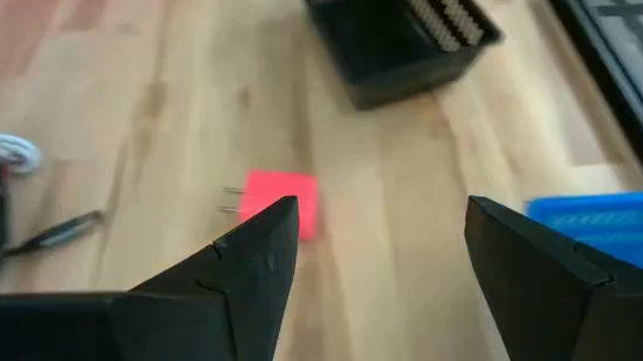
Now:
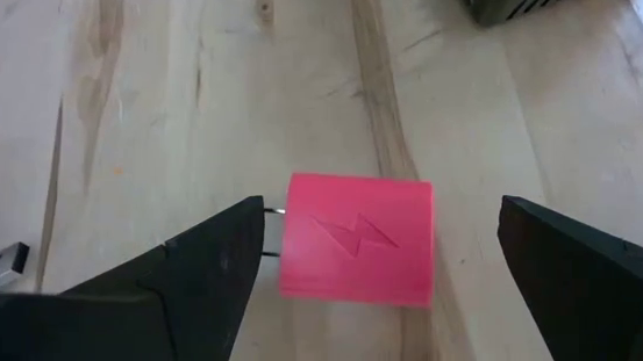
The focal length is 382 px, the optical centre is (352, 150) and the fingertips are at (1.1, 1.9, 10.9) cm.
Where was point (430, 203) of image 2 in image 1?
[316, 187]
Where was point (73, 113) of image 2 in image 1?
[132, 145]
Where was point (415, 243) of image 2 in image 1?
[306, 202]
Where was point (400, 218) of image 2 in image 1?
[300, 193]
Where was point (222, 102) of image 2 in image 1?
[217, 143]
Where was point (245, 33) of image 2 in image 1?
[234, 108]
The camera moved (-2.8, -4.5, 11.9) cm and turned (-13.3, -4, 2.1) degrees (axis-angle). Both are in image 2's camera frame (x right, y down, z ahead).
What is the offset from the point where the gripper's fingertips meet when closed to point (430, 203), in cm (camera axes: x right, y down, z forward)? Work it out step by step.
Match in image 1: (316, 187)
Lens distortion: small
Without the rotation = (316, 187) rotated by (13.3, 4, -2.1) degrees = (343, 99)
Parallax in y = 99 - 203 = -104 px
Pixels from centre = 99 - 150 = -51 px
Depth = (focal length * move down - pixels from centre * move ahead) / parallax = (382 * (-4.5) - (-51) * 11.9) / (-104) = (-1719 - (-606.9)) / (-104) = -1112.1 / (-104) = 10.7 cm
Right of the camera = (x - centre x) * depth / focal length = (430 - 352) * 10.7 / 382 = 2.2 cm
Down from the camera = (y - centre y) * depth / focal length = (203 - 150) * 10.7 / 382 = 1.5 cm
Offset = (right, down, depth) - fingertips = (2.2, 1.5, 10.7) - (1.1, 1.9, 10.9) = (1.1, -0.4, -0.2) cm
Between the fingers? yes
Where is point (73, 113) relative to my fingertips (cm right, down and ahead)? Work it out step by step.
Match in image 1: (132, 145)
Lens distortion: small
Without the rotation = (132, 145) rotated by (13.3, 4, -2.1) degrees = (159, 64)
Parallax in x = 159 - 73 = 86 px
Pixels from centre = 159 - 352 = -193 px
Depth = (focal length * move right - pixels from centre * move ahead) / parallax = (382 * (-2.8) - (-193) * 11.9) / 86 = (-1069.6 - (-2296.7)) / 86 = 1227.1 / 86 = 14.3 cm
Right of the camera: about -10.6 cm
Down from the camera: about -1.4 cm
Offset = (right, down, depth) - fingertips = (-10.6, -1.4, 14.3) - (1.1, 1.9, 10.9) = (-11.7, -3.3, 3.4) cm
Between the fingers? no
